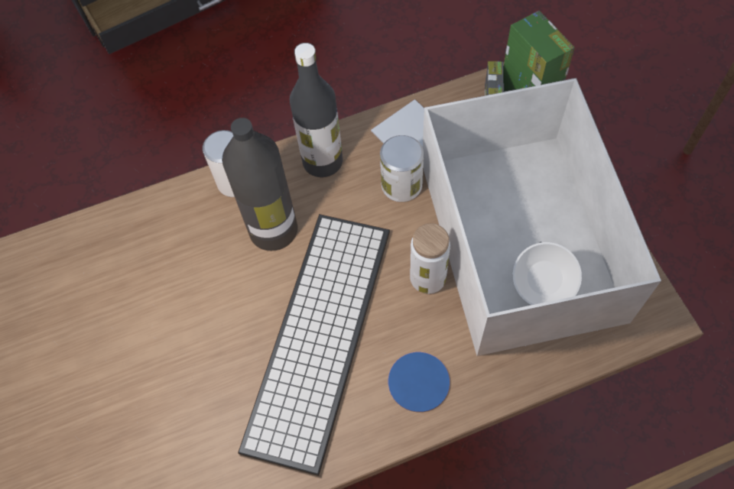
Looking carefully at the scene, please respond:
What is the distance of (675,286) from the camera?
219.8 cm

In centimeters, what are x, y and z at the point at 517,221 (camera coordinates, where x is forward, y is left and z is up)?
(136.5, -26.5, 4.1)

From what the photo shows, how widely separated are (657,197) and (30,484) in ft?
6.137

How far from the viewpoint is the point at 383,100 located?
253.4 cm

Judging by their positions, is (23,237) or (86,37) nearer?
(23,237)

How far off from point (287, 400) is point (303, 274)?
22.0 centimetres

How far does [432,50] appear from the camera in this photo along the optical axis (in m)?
2.620

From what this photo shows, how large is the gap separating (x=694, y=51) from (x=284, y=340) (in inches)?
77.28

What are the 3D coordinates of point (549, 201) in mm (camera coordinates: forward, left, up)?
(1381, -325, 77)

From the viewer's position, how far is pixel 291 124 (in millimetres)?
2505

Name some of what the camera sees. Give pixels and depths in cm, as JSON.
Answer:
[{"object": "keyboard", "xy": [315, 346], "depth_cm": 126.0}, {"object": "bowl", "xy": [547, 273], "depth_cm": 127.2}]

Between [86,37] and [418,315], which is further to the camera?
[86,37]

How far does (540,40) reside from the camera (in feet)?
4.368

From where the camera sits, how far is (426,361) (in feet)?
4.116

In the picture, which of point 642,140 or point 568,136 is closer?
point 568,136

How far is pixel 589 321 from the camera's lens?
122.0 cm

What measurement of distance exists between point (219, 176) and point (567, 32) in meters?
1.700

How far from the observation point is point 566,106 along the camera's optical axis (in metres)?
1.355
